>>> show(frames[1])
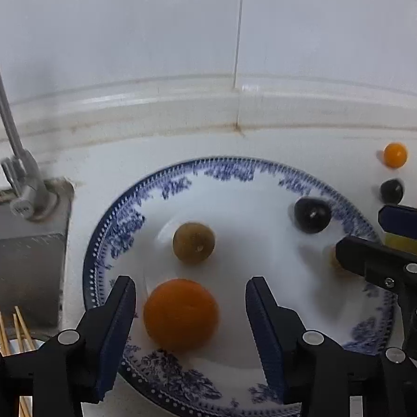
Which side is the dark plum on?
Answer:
Right.
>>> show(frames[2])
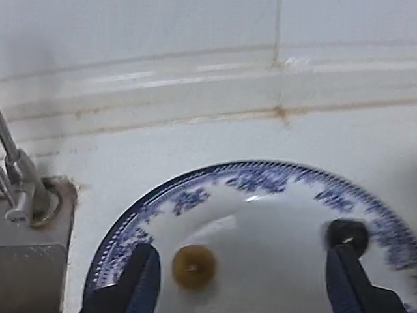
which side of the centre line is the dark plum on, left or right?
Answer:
Right.
